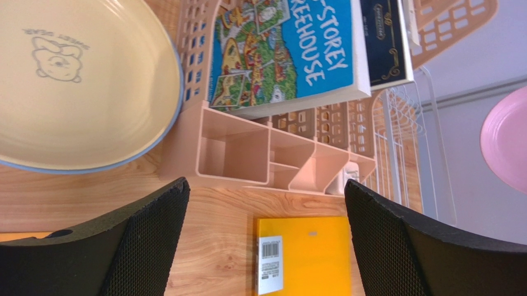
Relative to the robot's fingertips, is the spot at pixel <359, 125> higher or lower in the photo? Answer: Higher.
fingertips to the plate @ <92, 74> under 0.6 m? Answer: Yes.
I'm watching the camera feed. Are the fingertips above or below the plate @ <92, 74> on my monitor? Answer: Below.
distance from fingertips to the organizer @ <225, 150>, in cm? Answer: 21.1 cm.
